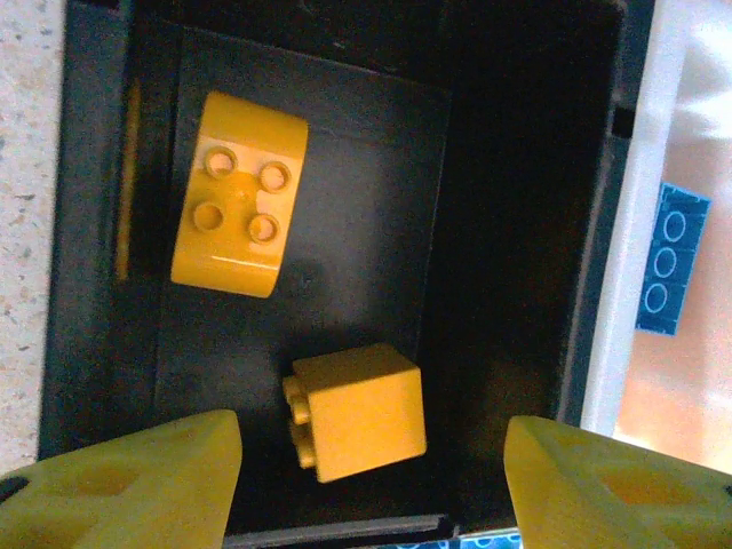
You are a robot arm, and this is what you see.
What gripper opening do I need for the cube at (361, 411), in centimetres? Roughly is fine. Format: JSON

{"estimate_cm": 5}

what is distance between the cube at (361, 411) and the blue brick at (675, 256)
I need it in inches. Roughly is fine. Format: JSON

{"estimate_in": 6}

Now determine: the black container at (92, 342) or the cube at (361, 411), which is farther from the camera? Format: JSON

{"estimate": "cube"}

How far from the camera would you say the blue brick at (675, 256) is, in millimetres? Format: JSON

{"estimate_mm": 193}

